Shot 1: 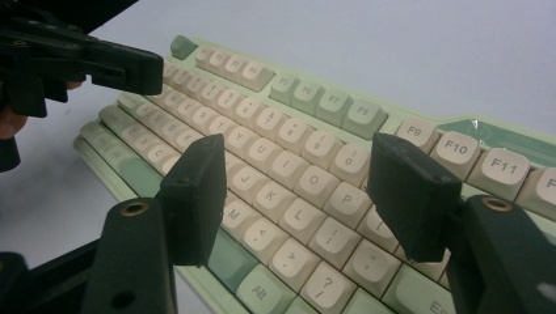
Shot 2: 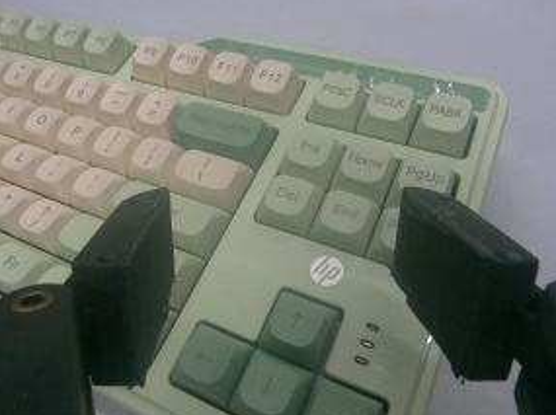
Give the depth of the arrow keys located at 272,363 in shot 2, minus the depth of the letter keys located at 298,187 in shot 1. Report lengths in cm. -3.5
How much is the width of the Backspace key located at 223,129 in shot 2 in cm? 1.7
